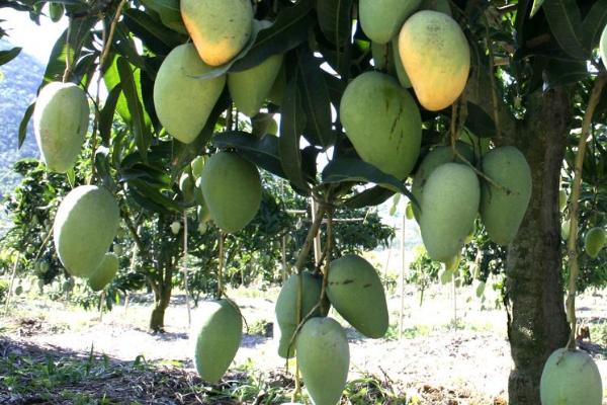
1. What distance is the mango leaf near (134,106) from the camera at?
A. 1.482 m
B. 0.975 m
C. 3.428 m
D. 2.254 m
A. 1.482 m
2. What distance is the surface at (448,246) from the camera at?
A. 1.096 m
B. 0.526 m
A. 1.096 m
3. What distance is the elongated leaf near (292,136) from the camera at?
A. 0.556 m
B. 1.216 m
B. 1.216 m
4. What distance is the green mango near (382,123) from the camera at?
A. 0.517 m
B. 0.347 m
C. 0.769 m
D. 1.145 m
D. 1.145 m
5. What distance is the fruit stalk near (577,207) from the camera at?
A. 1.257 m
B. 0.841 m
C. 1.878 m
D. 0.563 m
A. 1.257 m
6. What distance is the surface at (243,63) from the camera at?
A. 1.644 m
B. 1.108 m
B. 1.108 m
